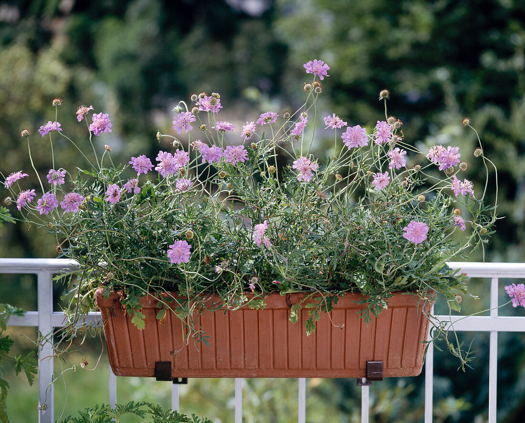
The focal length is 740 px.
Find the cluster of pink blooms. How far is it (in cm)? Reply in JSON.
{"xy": [444, 156], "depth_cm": 126.9}
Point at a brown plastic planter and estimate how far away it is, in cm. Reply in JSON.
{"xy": [269, 341], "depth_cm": 132.4}
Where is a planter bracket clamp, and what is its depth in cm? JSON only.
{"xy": [167, 374], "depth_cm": 133.5}
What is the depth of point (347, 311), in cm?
130.3
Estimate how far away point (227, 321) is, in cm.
131.3
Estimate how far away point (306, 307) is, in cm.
128.9
